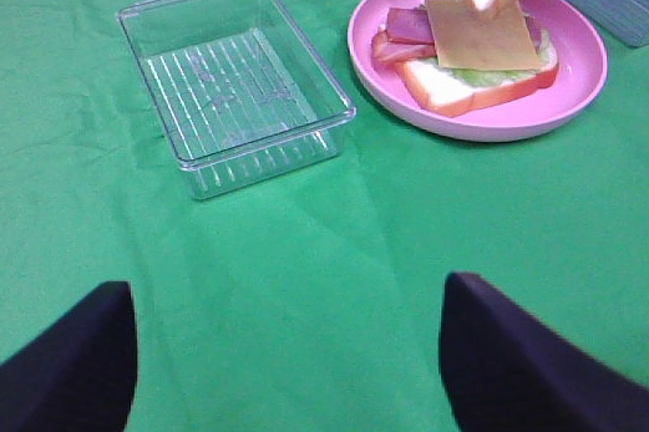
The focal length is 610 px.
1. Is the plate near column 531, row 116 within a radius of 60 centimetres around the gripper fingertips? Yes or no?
yes
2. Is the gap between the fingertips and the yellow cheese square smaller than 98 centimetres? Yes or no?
yes
